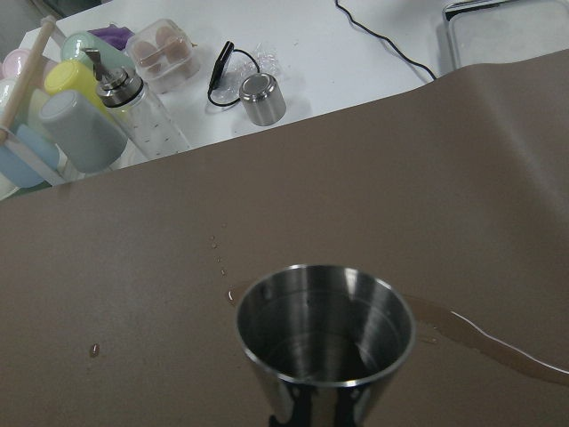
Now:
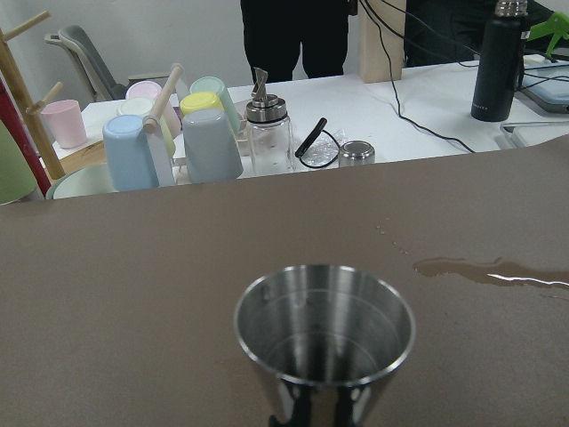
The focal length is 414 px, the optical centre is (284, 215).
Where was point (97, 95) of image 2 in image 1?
[41, 9]
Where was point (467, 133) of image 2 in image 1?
[406, 26]
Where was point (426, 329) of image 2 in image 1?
[212, 371]
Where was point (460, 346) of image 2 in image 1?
[234, 392]
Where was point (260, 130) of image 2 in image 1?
[118, 113]
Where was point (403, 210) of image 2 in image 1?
[243, 210]
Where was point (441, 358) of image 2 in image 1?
[213, 406]
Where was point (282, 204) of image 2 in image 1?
[135, 207]
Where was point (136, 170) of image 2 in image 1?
[17, 169]
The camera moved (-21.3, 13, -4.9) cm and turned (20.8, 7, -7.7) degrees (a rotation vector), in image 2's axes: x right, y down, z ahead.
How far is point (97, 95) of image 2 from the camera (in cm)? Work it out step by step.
In image 1: (41, 9)
Lens distortion: small
With the camera's turn undone = (41, 9) rotated by (-20.8, -7, 7.7) degrees = (22, 134)
Parallax in x = 22 - 97 = -75 px
Pixels from centre = 22 - 284 = -262 px
Depth = (focal length · move right - pixels from centre · move ahead) / parallax = (414 · (-21.3) - (-262) · (-4.9)) / (-75) = (-8818.2 - 1283.8) / (-75) = -10102 / (-75) = 134.7 cm
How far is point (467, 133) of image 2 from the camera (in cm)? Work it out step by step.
In image 1: (406, 26)
Lens distortion: small
With the camera's turn undone = (406, 26) rotated by (-20.8, -7, 7.7) degrees = (357, 203)
Parallax in x = 357 - 467 = -110 px
Pixels from centre = 357 - 284 = 73 px
Depth = (focal length · move right - pixels from centre · move ahead) / parallax = (414 · (-21.3) - 73 · (-4.9)) / (-110) = (-8818.2 - (-357.7)) / (-110) = -8460.5 / (-110) = 76.9 cm
